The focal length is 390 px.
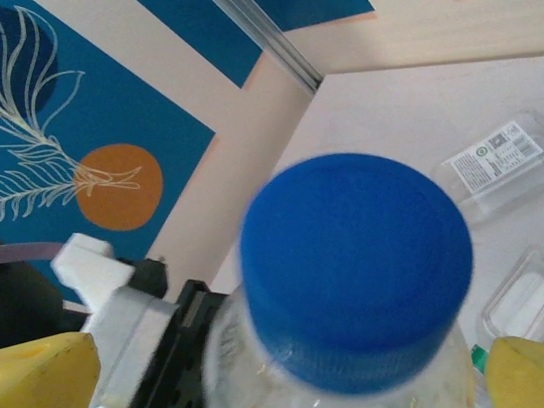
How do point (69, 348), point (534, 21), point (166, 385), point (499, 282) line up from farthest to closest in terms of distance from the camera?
point (534, 21), point (499, 282), point (166, 385), point (69, 348)

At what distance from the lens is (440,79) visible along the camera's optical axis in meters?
0.628

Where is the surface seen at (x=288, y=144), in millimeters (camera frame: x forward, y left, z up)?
(843, -37, 127)

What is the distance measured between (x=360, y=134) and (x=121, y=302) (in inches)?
24.51

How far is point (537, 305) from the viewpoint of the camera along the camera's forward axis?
1.275 ft

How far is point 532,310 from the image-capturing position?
0.389 meters

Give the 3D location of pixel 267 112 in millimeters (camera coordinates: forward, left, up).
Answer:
(876, 10, 202)

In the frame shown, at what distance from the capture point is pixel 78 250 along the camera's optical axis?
0.153m

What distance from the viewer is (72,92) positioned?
0.653 meters

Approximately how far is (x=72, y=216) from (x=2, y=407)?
68.7 centimetres

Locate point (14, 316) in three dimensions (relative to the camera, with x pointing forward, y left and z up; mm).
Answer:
(181, 118, -52)

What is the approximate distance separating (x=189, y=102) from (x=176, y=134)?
0.069 meters

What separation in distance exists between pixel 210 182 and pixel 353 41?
394 millimetres

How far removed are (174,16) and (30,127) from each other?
0.316m

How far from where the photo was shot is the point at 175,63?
0.741 m

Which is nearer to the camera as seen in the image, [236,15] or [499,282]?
[499,282]

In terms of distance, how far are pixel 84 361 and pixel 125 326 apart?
0.141ft

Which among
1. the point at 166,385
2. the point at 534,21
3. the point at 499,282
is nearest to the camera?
the point at 166,385

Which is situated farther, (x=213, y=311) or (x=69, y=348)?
(x=213, y=311)

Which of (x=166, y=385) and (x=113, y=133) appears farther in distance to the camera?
(x=113, y=133)

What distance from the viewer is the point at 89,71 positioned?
662 mm

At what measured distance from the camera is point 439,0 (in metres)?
0.536

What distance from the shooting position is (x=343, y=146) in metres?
0.718
